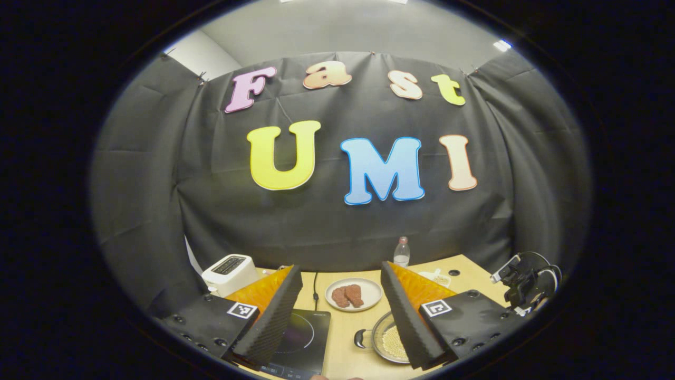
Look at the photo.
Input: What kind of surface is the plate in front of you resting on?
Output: A light wooden tabletop
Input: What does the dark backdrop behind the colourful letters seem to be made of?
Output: It seems to be made of black fabric.
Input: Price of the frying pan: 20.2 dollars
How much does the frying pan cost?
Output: 20.2 dollars
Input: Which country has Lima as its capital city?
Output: Peru
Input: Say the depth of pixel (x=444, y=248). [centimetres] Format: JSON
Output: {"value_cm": 71.2}
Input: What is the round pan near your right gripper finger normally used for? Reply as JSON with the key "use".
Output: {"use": "cooking food"}
